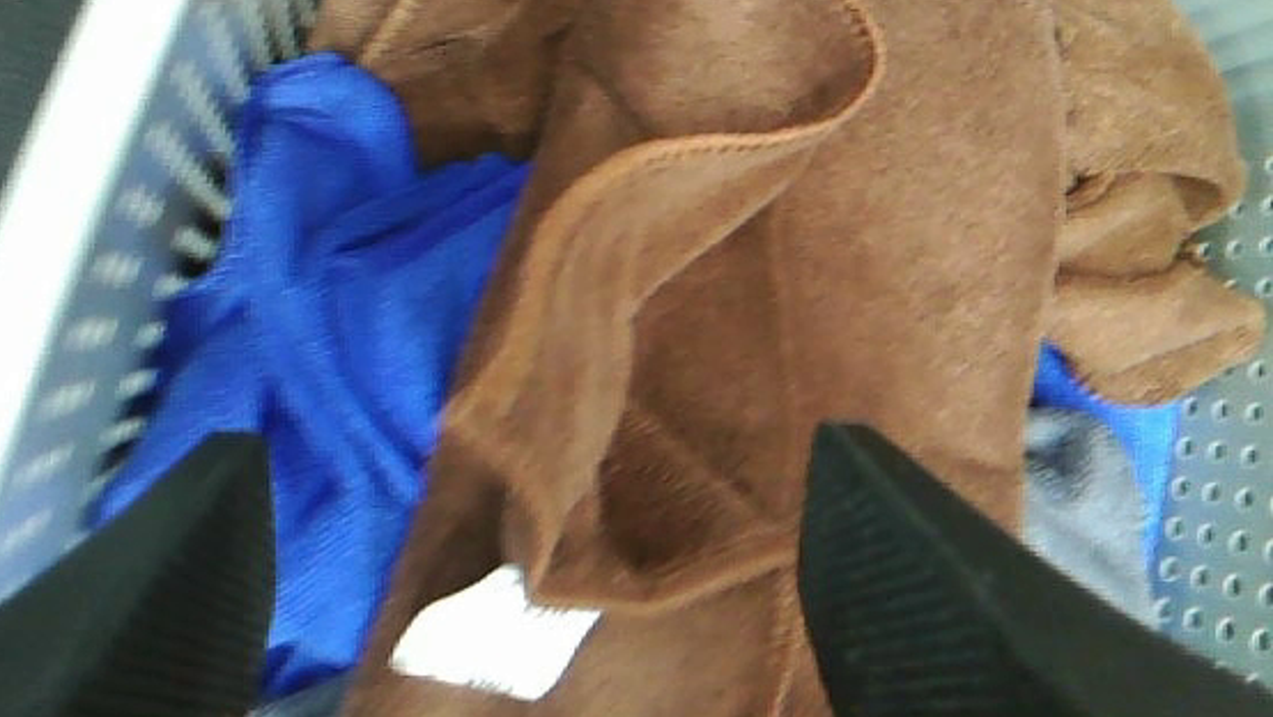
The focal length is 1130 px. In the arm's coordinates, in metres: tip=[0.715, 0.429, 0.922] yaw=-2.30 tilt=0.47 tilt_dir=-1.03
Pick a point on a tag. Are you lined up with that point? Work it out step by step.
Tag: at (492, 644)
Where the gripper would land: (493, 470)
Gap right in the image: about 0.008 m
Gap up in the image: about -0.036 m
Image right, in the arm's axes = (cos(yaw), sin(yaw)) = (cos(-2.30), sin(-2.30)) = (-0.666, -0.746)
Image up, in the arm's axes = (-sin(yaw), cos(yaw)) = (0.746, -0.666)
Move = gap right * image right + gap up * image up = 0.008 * (-0.666, -0.746) + (-0.036) * (0.746, -0.666) = (-0.032, 0.018) m
Goal = tip + move = (0.715, 0.429) + (-0.032, 0.018) = (0.683, 0.447) m
Distance to move = sqrt((-0.032)^2 + 0.018^2) = 0.037 m
Lined up (within 0.02 m)? 0.037 >= 0.02, so no
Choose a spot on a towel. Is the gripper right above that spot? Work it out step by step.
Towel: at (768, 237)
Where the gripper would land: (493, 470)
Gap right in the image: about 0.074 m
Gap up in the image: about 0.038 m
Image right, in the arm's axes = (cos(yaw), sin(yaw)) = (cos(-2.30), sin(-2.30)) = (-0.666, -0.746)
Image up, in the arm's axes = (-sin(yaw), cos(yaw)) = (0.746, -0.666)
Move = gap right * image right + gap up * image up = 0.074 * (-0.666, -0.746) + 0.038 * (0.746, -0.666) = (-0.021, -0.081) m
Goal = tip + move = (0.715, 0.429) + (-0.021, -0.081) = (0.694, 0.348) m
Distance to move = sqrt((-0.021)^2 + (-0.081)^2) = 0.084 m
Lined up (within 0.02 m)? 0.084 >= 0.02, so no
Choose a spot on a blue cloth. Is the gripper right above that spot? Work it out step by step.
Blue cloth: at (332, 332)
Where the gripper would land: (493, 470)
Gap right in the image: about -0.022 m
Gap up in the image: about 0.017 m
Image right, in the arm's axes = (cos(yaw), sin(yaw)) = (cos(-2.30), sin(-2.30)) = (-0.666, -0.746)
Image up, in the arm's axes = (-sin(yaw), cos(yaw)) = (0.746, -0.666)
Move = gap right * image right + gap up * image up = -0.022 * (-0.666, -0.746) + 0.017 * (0.746, -0.666) = (0.027, 0.005) m
Goal = tip + move = (0.715, 0.429) + (0.027, 0.005) = (0.742, 0.434) m
Distance to move = sqrt(0.027^2 + 0.005^2) = 0.027 m
Lined up (within 0.02 m)? 0.027 >= 0.02, so no
